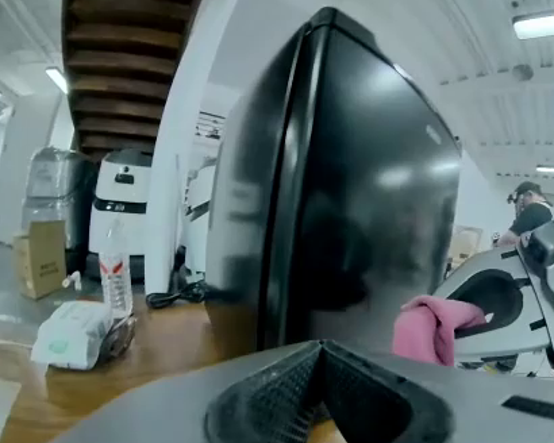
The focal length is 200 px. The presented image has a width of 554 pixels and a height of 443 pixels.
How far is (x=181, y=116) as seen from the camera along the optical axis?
110.2 cm

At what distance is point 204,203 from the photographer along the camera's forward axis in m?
1.486

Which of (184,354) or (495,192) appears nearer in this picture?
(184,354)

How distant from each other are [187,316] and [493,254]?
59.1cm

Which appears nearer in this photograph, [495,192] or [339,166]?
[339,166]

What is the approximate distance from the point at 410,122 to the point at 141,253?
6.346 ft

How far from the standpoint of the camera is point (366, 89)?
0.623ft

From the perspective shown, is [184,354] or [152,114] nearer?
[184,354]

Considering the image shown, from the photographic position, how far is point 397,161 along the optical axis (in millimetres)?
225

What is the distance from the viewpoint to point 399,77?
0.690 feet

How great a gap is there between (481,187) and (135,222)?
21.921 ft

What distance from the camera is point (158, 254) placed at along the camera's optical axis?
3.689ft

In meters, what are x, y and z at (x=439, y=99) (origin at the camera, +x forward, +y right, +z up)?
(1.926, 1.987, 1.656)

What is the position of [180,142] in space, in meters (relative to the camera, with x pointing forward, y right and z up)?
(1.289, -0.637, 0.515)

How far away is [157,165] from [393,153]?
1.194 metres

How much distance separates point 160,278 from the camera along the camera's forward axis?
3.706 ft

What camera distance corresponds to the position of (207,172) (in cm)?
150.5

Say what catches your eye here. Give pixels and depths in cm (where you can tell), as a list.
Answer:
- cloth (427,330): 10.1 cm
- fridge (339,184): 19.1 cm
- desk (138,361)
